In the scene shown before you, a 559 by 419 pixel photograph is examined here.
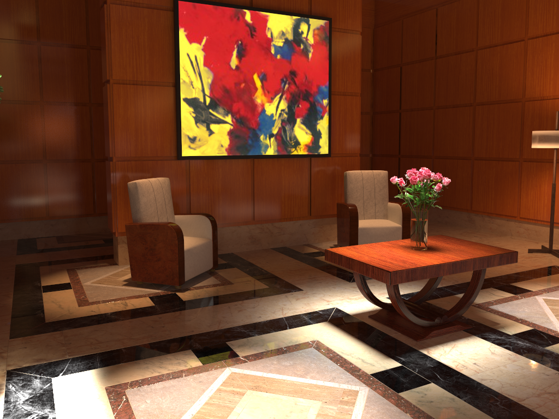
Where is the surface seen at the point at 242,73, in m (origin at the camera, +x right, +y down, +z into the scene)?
(-0.43, -1.34, 5.57)

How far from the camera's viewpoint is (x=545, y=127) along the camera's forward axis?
6210 mm

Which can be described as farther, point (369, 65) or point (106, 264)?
point (369, 65)

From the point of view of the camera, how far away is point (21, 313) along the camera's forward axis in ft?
12.3

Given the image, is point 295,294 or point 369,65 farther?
point 369,65

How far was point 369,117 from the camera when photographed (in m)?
9.25

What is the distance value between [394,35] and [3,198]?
6.78m

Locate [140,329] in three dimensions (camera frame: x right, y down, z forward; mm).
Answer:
(-982, 984, 3419)

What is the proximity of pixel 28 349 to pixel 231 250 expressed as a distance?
2917 millimetres

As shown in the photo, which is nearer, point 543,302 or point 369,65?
point 543,302

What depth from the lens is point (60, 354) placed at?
9.90 feet

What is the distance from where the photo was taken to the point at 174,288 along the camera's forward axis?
4.38m

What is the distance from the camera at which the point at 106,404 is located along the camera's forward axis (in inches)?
95.8

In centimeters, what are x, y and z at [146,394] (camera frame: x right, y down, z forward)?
(-70, 107, 253)

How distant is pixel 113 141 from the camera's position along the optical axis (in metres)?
5.05

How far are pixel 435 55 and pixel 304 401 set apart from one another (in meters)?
6.72

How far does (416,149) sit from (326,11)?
126 inches

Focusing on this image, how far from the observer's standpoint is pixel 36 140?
6.66 m

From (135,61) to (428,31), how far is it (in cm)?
502

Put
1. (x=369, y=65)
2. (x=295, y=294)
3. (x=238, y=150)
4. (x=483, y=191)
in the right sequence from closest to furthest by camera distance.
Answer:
(x=295, y=294) → (x=238, y=150) → (x=483, y=191) → (x=369, y=65)

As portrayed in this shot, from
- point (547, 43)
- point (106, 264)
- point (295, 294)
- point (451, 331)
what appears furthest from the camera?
point (547, 43)

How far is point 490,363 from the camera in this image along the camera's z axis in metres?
2.87

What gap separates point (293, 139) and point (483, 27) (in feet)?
11.2
